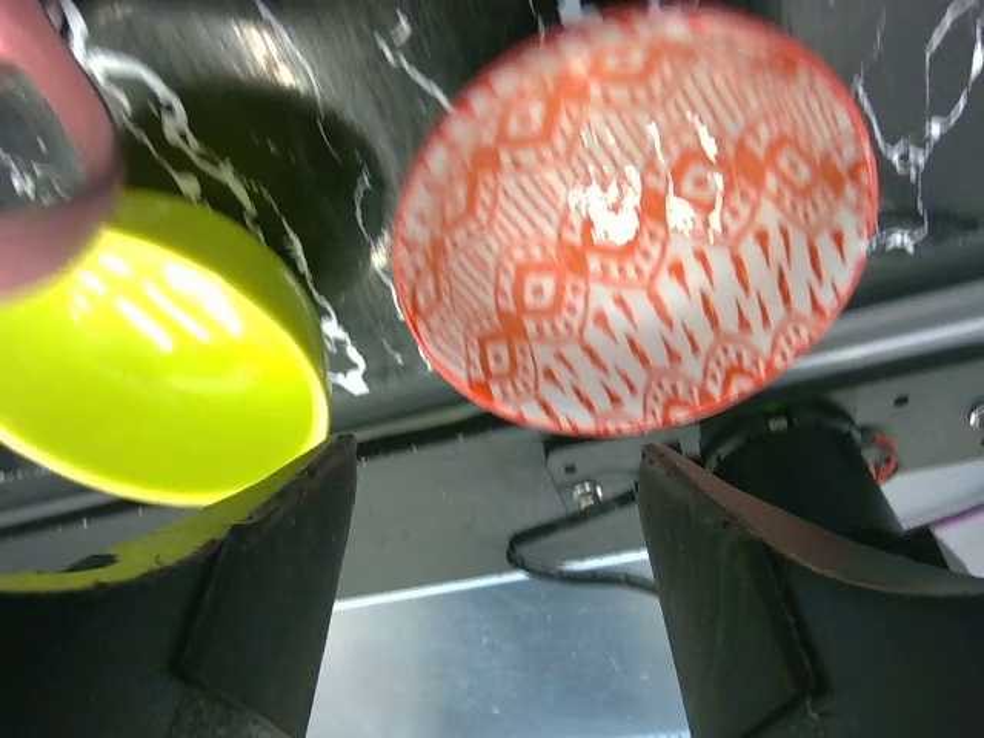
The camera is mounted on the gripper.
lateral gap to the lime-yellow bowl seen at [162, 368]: Left: 12.2 cm.
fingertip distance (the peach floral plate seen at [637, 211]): 9.5 cm.
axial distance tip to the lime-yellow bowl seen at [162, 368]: 6.3 cm.
